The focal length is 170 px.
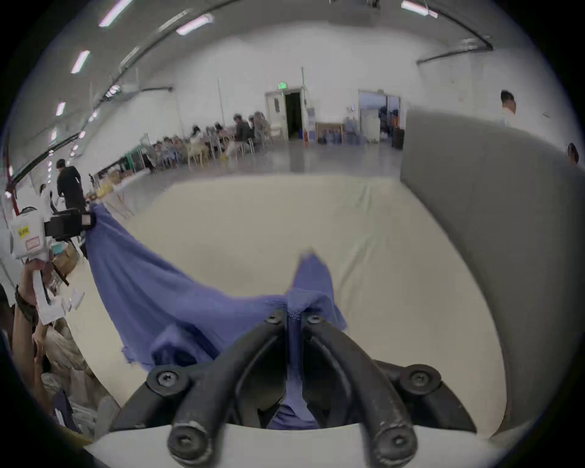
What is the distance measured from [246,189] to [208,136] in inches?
199.42

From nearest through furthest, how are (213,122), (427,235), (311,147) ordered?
(427,235) < (311,147) < (213,122)

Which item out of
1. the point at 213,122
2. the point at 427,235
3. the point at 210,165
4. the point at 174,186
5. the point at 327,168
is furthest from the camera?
the point at 213,122

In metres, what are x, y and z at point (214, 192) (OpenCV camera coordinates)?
(-0.537, -0.286, 1.087)

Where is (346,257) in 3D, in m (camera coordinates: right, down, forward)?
(0.172, 0.076, 0.533)

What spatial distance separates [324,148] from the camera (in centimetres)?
480.6

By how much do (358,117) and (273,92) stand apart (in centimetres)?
334.2

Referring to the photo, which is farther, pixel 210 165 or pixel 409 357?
pixel 210 165

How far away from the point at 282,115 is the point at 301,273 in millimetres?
6963

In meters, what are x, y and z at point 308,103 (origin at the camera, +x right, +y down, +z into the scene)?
(0.601, -4.833, 5.210)

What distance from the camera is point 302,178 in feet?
3.711

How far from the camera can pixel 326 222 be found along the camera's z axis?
2.280 ft

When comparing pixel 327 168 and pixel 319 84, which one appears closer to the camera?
pixel 327 168

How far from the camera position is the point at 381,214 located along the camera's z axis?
72.1 cm

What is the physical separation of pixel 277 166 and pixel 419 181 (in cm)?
319.5

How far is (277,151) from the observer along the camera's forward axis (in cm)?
482.7

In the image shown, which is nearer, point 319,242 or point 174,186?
point 319,242

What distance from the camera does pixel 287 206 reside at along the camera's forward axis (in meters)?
0.833

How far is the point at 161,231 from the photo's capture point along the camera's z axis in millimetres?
750

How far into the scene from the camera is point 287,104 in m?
5.504

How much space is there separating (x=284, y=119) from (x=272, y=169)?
387.7cm

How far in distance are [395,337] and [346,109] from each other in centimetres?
701.2

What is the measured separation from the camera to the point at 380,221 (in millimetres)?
676
